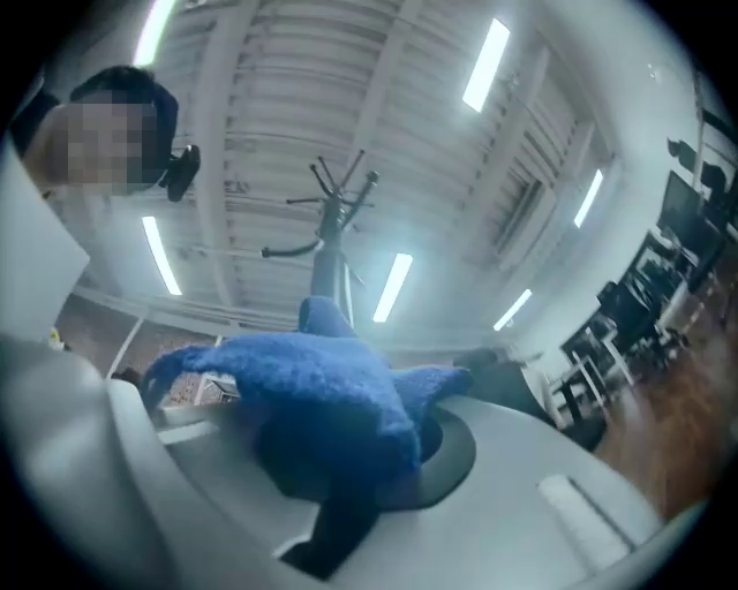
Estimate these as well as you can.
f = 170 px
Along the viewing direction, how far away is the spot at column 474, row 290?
It's about 351.1 cm away.

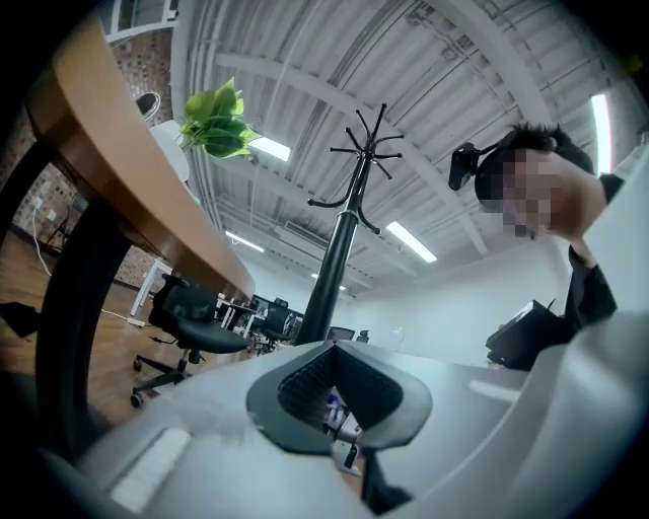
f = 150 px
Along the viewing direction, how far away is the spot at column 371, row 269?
It's about 469.1 cm away.

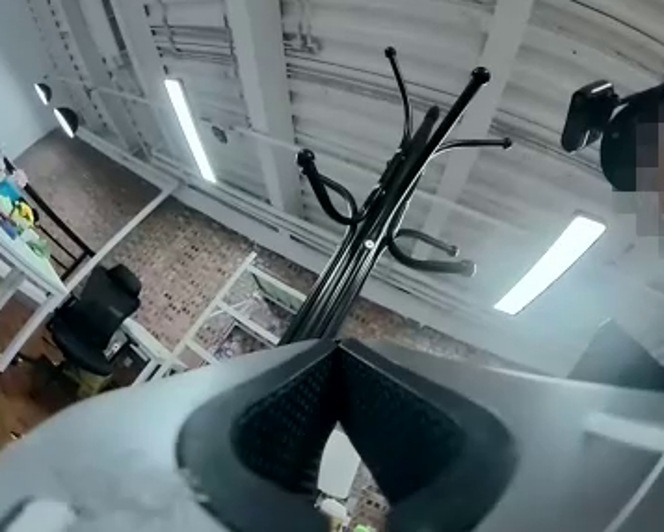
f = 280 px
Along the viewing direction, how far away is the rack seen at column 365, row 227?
It's about 34.7 cm away.

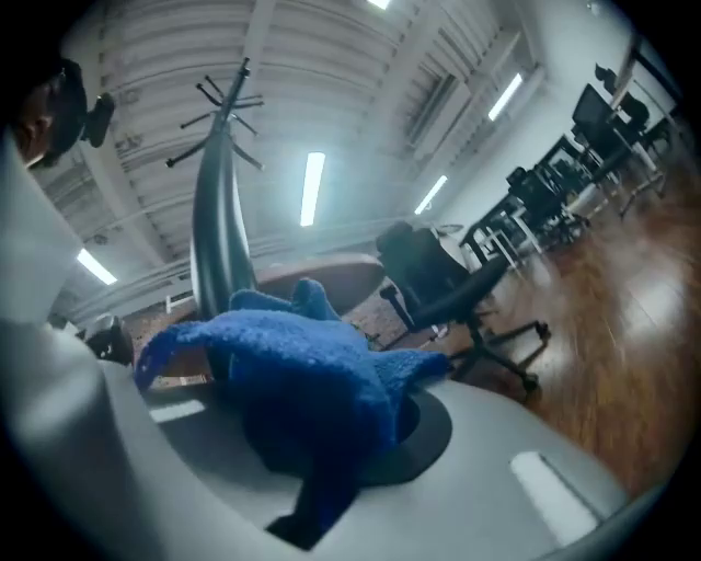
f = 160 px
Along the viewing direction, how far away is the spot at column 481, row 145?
It's about 274.9 cm away.

